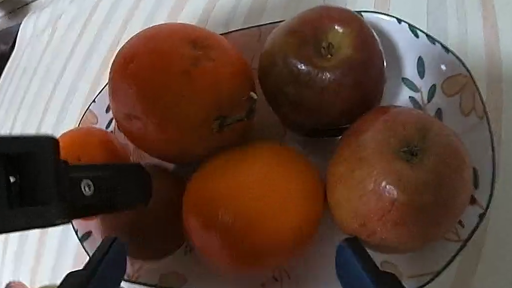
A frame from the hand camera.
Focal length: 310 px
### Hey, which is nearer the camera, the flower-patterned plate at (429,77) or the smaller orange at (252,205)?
The smaller orange, it seems.

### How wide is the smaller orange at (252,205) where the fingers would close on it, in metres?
I'd put it at 0.060 m.

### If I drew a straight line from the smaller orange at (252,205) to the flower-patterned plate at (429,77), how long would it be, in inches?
4.8 in

